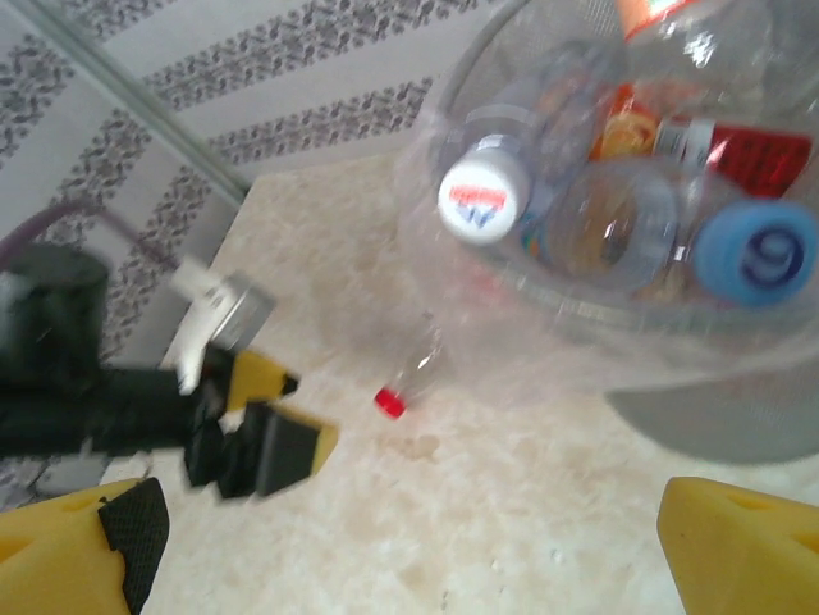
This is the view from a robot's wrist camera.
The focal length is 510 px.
<question>Would a 200 mm advance along the gripper axis move the fingertips beyond the level of the white cap at (484,192)? Answer yes or no.</question>
<answer>yes</answer>
<question>Which way across the photo must the white cap at (484,192) be dragged so that it reaches the bottle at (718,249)? Answer right or left.</question>
<answer>right</answer>
